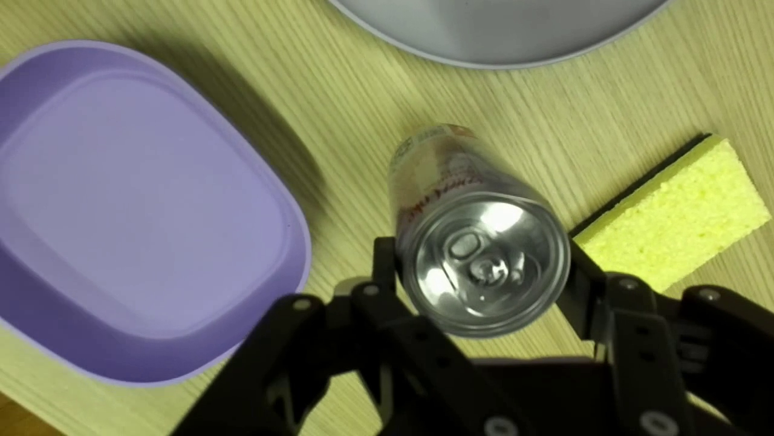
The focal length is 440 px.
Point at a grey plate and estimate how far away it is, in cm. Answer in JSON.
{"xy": [502, 30], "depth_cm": 23.4}
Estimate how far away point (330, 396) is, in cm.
33.6
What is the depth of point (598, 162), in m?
0.275
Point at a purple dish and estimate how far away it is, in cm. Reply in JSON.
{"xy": [139, 200], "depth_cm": 26.1}
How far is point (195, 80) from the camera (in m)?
0.243
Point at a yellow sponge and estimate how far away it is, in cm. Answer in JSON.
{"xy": [671, 218], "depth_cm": 27.6}
